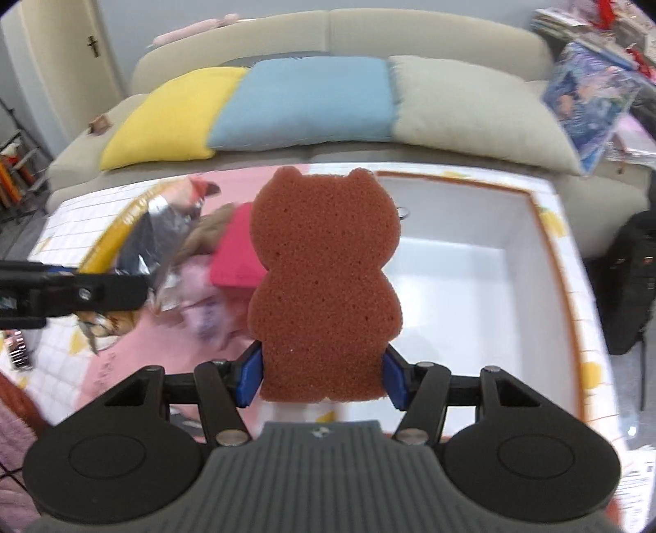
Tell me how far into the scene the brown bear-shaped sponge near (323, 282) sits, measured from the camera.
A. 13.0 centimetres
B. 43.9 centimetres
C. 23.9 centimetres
A
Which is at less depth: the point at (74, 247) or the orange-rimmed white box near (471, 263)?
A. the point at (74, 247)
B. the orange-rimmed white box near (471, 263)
B
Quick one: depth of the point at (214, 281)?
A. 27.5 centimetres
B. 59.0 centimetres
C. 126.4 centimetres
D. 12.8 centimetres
A
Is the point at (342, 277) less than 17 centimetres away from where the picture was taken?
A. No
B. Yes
B
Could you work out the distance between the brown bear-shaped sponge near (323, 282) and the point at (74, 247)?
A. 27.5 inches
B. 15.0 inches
A
